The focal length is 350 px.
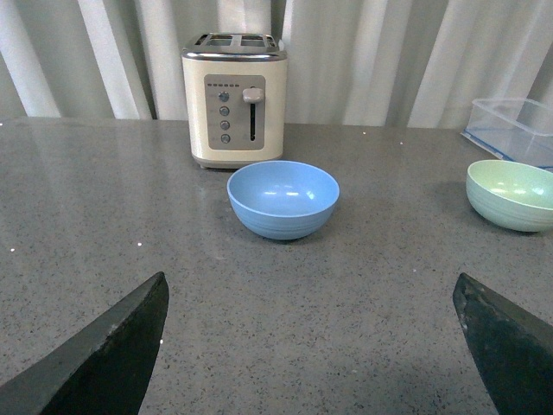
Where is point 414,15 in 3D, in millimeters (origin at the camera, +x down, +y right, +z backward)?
(-389, 272, -673)

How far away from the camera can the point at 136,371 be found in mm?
82

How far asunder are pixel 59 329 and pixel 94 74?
24.88 inches

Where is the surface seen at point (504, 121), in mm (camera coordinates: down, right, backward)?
(-174, 436, -653)

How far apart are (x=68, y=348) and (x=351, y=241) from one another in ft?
1.23

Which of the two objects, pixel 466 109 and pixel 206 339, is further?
pixel 466 109

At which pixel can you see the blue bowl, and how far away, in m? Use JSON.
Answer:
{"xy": [284, 199], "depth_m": 0.478}

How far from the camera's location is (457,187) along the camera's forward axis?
0.55 m

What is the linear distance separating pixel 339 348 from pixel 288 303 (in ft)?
0.21

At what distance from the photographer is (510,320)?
0.08m

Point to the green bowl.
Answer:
[514,194]

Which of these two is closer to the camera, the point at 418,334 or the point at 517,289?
the point at 418,334

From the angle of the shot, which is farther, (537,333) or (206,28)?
(206,28)

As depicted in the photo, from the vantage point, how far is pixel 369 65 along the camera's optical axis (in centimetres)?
70.5

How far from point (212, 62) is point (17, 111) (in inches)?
22.84

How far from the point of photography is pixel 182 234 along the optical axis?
42.0cm

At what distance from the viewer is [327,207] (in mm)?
374

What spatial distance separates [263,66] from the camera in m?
0.47

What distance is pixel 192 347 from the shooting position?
0.943ft
